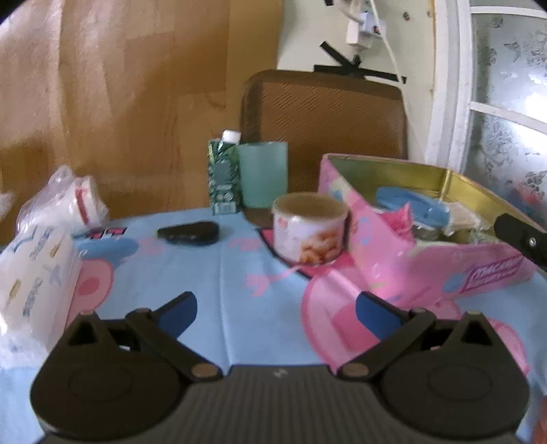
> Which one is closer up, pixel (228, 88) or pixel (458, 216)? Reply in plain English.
Going with pixel (458, 216).
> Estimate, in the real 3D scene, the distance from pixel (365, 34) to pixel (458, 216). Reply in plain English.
My estimate is 14 inches.
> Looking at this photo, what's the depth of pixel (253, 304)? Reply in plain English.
Approximately 9 inches.
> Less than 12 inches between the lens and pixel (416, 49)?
nope
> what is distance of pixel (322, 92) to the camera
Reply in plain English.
It's 16 inches away.
